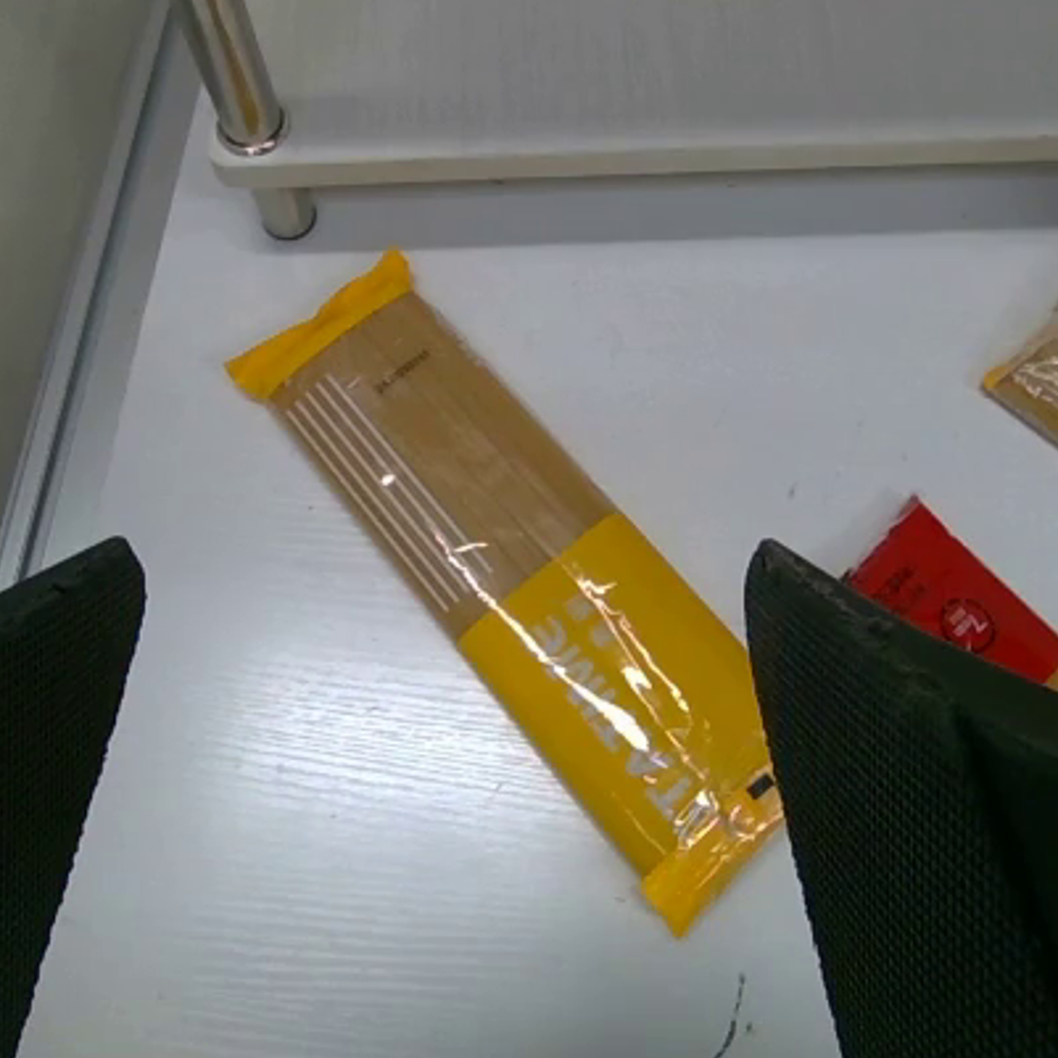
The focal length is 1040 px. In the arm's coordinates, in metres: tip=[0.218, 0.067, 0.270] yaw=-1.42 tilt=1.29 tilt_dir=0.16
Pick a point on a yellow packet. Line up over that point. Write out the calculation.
Yellow packet: at (616, 668)
Where the gripper would land: (490, 762)
Error right in the picture ≈ 0.046 m
Error up in the picture ≈ 0.030 m
Picture right, in the arm's axes = (cos(yaw), sin(yaw)) = (cos(-1.42), sin(-1.42)) = (0.150, -0.989)
Picture up, in the arm's axes = (-sin(yaw), cos(yaw)) = (0.989, 0.150)
Move = error right × picture right + error up × picture up = 0.046 × (0.150, -0.989) + 0.030 × (0.989, 0.150) = (0.037, -0.041) m
Goal = tip + move = (0.218, 0.067) + (0.037, -0.041) = (0.255, 0.026) m
Length of the move = √(0.037² + (-0.041)²) = 0.055 m
Lined up before moving (within 0.02 m)? 0.055 ≥ 0.02, so no
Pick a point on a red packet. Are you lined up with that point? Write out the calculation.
Red packet: at (919, 573)
Where the gripper would land: (490, 762)
Error right in the picture ≈ 0.164 m
Error up in the picture ≈ 0.066 m
Picture right, in the arm's axes = (cos(yaw), sin(yaw)) = (cos(-1.42), sin(-1.42)) = (0.150, -0.989)
Picture up, in the arm's axes = (-sin(yaw), cos(yaw)) = (0.989, 0.150)
Move = error right × picture right + error up × picture up = 0.164 × (0.150, -0.989) + 0.066 × (0.989, 0.150) = (0.090, -0.152) m
Goal = tip + move = (0.218, 0.067) + (0.090, -0.152) = (0.308, -0.085) m
Length of the move = √(0.090² + (-0.152)²) = 0.177 m
Lined up (within 0.02 m)? 0.177 ≥ 0.02, so no
